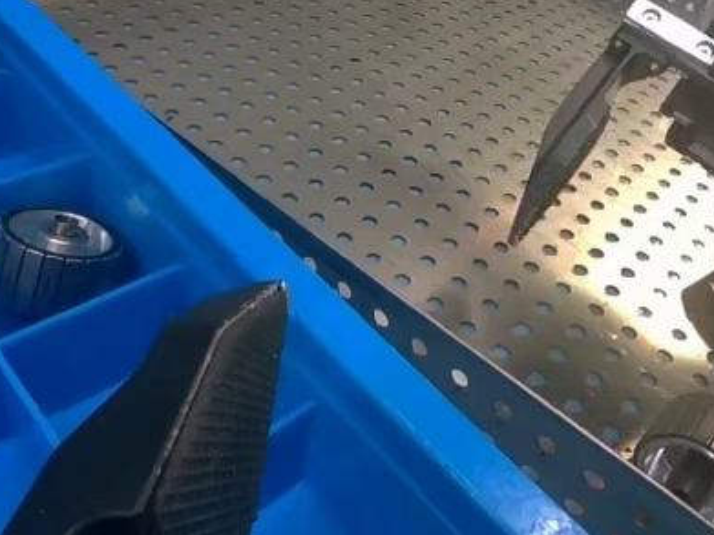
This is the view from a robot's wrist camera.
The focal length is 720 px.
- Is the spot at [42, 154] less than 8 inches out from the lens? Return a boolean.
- false
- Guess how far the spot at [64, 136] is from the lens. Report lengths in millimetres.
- approximately 235 millimetres
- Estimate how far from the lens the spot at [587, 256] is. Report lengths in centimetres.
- approximately 29.5 centimetres
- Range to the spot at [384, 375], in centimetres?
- approximately 16.4 centimetres
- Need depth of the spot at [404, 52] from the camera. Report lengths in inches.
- approximately 15.3 inches
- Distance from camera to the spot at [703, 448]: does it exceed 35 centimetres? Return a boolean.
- false
